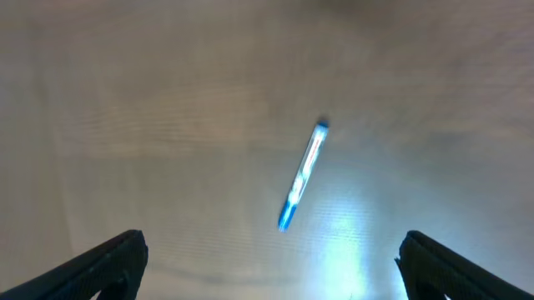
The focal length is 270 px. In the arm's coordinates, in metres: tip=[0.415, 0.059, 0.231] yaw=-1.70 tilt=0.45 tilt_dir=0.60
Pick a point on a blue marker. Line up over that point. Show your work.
Blue marker: pixel (318, 138)
Spot straight below the gripper: (331, 155)
Error right in the picture ≈ -0.016 m
Error up in the picture ≈ 0.020 m
Picture right, in the arm's axes = (cos(yaw), sin(yaw)) = (cos(-1.70), sin(-1.70)) = (-0.129, -0.992)
Picture up, in the arm's axes = (-sin(yaw), cos(yaw)) = (0.992, -0.129)
Move = error right · picture right + error up · picture up = -0.016 · (-0.129, -0.992) + 0.020 · (0.992, -0.129) = (0.022, 0.013) m
Goal = tip + move = (0.415, 0.059) + (0.022, 0.013) = (0.437, 0.072) m
Length of the move = √(0.022² + 0.013²) = 0.026 m
Lined up to begin with (within 0.02 m)? 0.026 ≥ 0.02, so no
